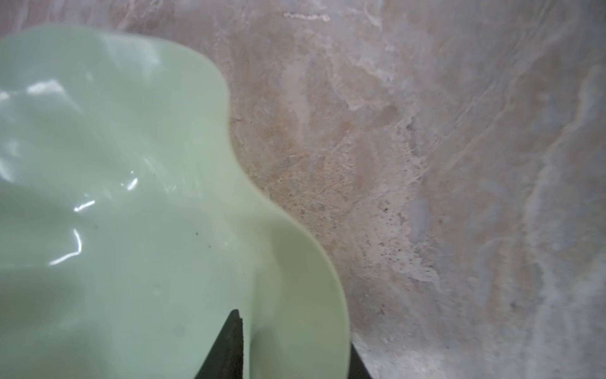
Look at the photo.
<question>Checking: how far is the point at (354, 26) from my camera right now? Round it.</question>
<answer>11 cm</answer>
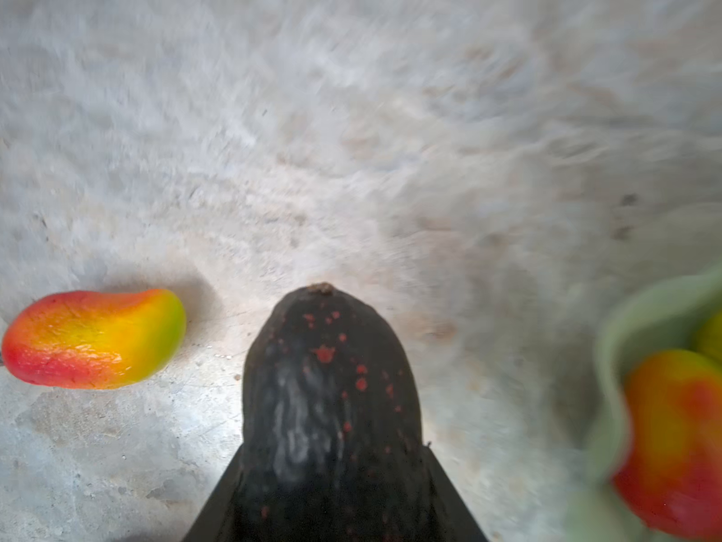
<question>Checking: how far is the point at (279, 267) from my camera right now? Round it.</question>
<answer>18 cm</answer>
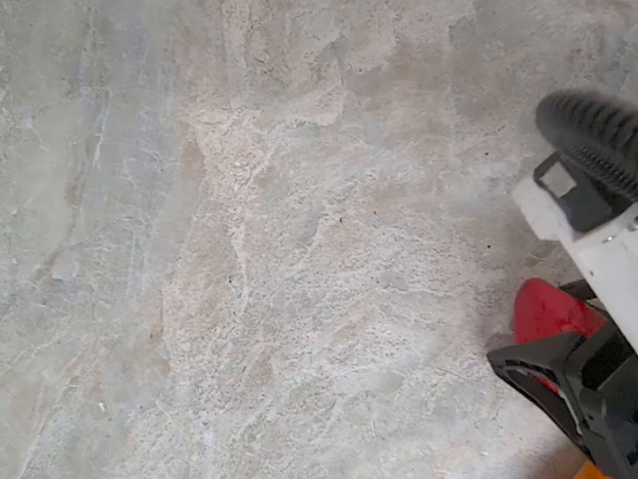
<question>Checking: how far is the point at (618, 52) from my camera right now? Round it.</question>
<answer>37 cm</answer>
